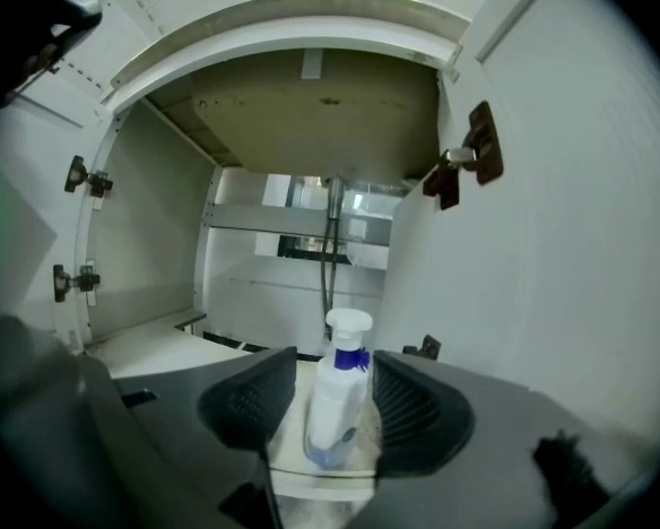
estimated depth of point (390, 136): 23 centimeters
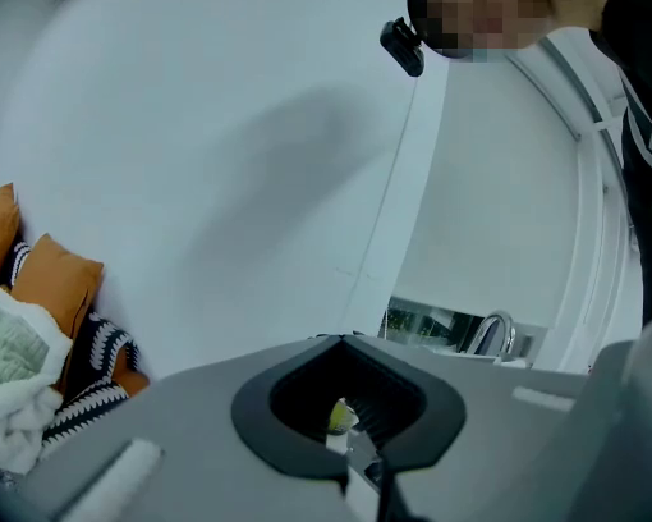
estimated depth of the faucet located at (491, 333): 36 centimeters
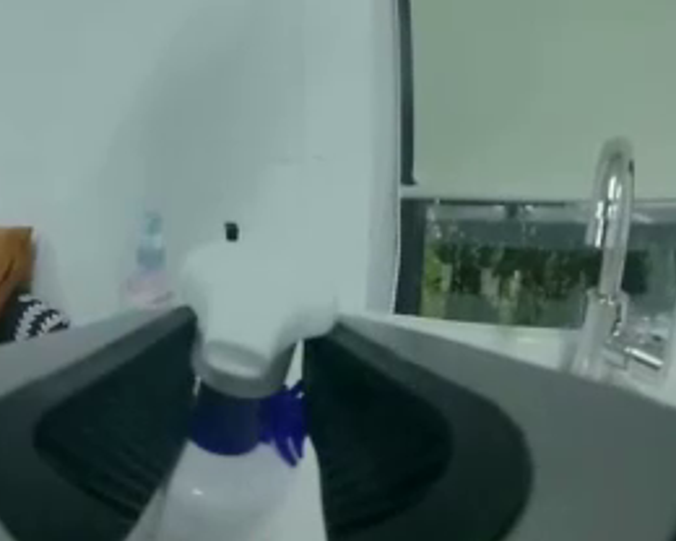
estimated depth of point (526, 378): 9 centimeters
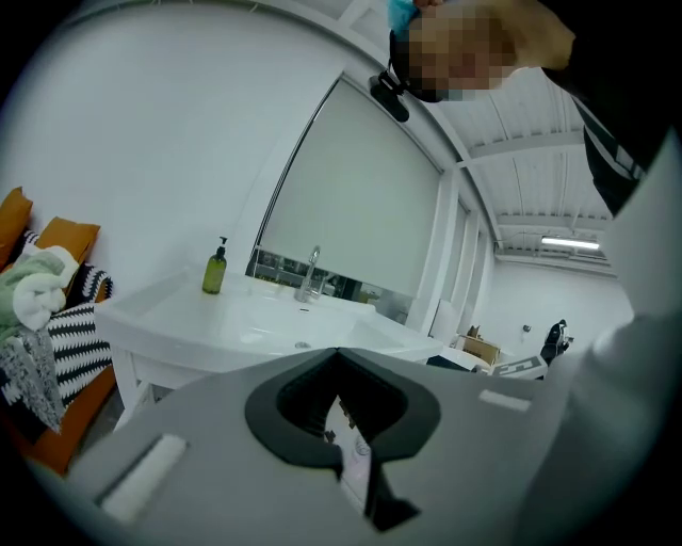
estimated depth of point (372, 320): 81 centimeters
